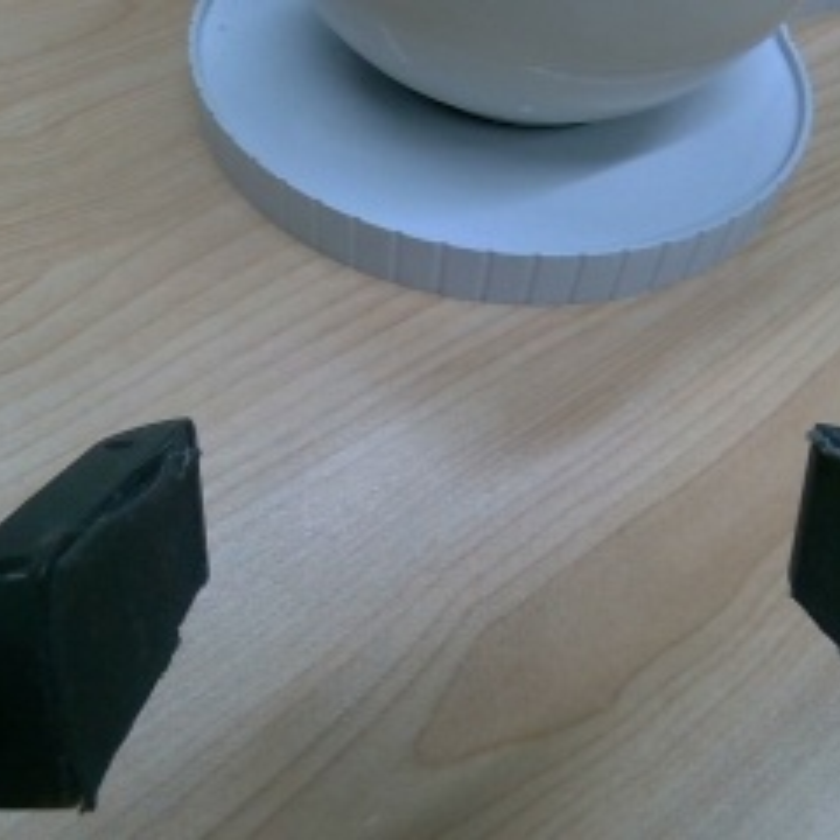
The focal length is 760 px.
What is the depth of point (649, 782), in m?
0.122
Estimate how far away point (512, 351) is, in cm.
16.8
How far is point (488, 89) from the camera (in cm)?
16.7
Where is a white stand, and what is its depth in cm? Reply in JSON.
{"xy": [509, 194], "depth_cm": 17.8}
